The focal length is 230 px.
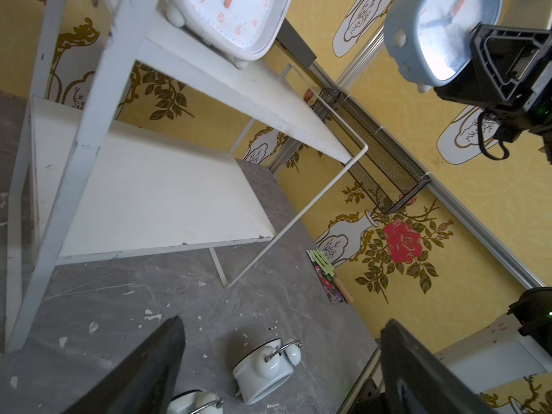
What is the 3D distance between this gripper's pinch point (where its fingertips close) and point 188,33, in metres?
0.18

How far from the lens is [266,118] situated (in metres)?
0.18

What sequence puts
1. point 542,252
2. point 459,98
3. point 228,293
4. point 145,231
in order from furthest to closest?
point 542,252, point 228,293, point 459,98, point 145,231

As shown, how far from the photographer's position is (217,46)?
166mm

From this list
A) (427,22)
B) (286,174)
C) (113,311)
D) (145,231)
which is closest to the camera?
(427,22)

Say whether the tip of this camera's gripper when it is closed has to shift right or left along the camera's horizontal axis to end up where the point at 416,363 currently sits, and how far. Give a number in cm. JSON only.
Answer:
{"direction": "right", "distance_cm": 4.3}

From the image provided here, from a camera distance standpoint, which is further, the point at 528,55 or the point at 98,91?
the point at 528,55

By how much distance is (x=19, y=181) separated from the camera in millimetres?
318

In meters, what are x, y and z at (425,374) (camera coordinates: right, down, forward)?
(0.044, 0.046, 0.069)

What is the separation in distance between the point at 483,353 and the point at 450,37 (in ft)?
1.29

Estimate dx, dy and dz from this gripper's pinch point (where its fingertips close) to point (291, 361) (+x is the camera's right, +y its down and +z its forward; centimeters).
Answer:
(2.2, 16.9, 25.6)

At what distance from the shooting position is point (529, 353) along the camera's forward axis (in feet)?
1.01

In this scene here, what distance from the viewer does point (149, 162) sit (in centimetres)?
30.4

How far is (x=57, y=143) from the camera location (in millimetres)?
236

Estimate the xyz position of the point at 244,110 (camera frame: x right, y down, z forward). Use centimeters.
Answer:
(-2.2, -6.4, 16.1)

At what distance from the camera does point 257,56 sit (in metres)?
0.18

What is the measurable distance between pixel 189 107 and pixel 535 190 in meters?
0.92

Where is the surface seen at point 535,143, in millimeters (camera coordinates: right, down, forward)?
(651, -149, 569)

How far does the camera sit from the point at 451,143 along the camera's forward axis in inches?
26.49

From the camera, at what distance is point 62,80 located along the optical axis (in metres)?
0.47

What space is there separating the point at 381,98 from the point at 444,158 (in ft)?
0.93

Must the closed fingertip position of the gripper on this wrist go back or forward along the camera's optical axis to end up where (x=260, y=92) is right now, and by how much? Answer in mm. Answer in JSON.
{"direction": "forward", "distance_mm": 99}

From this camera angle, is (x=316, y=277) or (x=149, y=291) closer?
(x=149, y=291)

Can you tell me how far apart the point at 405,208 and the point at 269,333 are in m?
0.56

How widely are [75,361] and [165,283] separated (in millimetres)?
137

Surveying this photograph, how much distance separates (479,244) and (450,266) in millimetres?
92

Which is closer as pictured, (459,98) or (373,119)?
(459,98)
